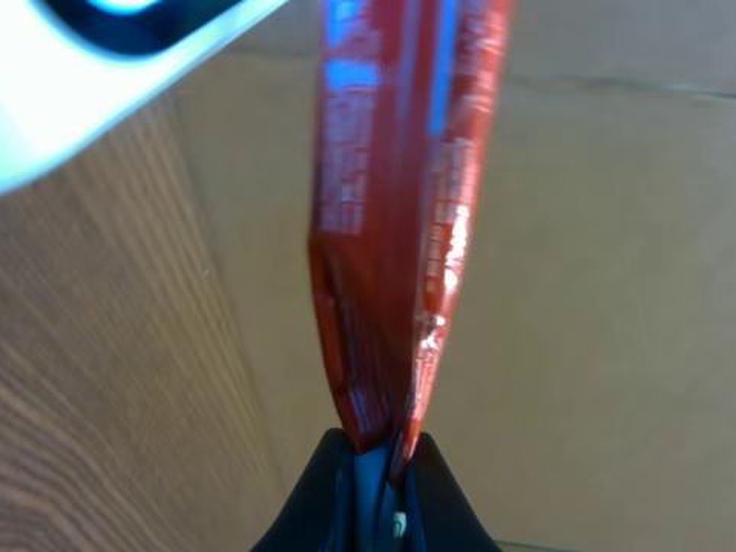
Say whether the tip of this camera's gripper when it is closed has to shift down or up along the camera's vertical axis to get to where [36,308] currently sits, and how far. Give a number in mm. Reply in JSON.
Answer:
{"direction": "up", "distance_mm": 26}

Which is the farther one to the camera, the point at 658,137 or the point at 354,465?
the point at 658,137

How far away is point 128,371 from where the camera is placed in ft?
0.611

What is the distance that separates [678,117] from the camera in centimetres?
19.7

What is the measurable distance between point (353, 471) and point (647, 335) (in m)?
0.286

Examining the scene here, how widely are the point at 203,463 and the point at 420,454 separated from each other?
222 mm

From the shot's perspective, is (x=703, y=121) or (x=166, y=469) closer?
(x=703, y=121)

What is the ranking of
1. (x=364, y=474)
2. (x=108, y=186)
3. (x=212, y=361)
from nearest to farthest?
(x=364, y=474), (x=108, y=186), (x=212, y=361)

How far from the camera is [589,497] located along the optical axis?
521 mm

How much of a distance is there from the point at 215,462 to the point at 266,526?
0.548ft

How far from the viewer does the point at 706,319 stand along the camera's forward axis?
0.287 m

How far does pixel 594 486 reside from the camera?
49.8 cm

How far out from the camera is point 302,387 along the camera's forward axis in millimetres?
404

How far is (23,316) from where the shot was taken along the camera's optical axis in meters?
0.133

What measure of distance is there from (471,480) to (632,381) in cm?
23.4

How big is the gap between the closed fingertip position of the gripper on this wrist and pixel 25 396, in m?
0.105

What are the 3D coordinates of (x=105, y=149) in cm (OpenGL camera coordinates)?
(-8.2, 4.0, -15.7)

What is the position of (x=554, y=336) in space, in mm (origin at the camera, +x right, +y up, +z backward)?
(120, -39, -316)

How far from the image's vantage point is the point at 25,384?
0.136m

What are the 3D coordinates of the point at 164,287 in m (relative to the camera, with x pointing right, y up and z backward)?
(-0.083, -0.005, -0.206)

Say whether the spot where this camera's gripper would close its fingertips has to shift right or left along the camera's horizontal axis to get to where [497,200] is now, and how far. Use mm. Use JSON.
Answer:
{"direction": "right", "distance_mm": 60}

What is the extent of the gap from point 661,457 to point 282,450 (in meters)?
0.340

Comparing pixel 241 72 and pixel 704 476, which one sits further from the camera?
pixel 704 476

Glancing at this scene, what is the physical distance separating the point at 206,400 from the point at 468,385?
0.638 ft

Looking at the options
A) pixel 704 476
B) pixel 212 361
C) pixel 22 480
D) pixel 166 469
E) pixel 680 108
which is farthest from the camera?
pixel 704 476

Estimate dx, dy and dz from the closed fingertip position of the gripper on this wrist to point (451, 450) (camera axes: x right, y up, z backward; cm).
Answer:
(7.5, -12.9, -36.9)

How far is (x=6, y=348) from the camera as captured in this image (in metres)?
0.129
